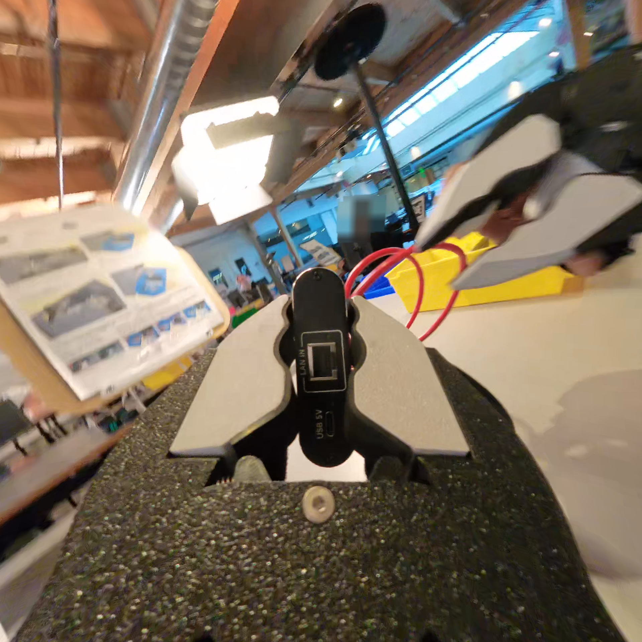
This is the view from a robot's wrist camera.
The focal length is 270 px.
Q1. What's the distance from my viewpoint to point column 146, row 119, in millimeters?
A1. I'd say 2338 millimeters.

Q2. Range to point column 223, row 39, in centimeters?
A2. Its depth is about 227.8 centimeters.

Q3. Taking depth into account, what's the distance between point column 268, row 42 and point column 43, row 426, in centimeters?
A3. 470.9 centimeters

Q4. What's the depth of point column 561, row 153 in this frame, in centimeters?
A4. That's 15.7 centimeters.

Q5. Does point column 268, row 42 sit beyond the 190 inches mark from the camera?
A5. No

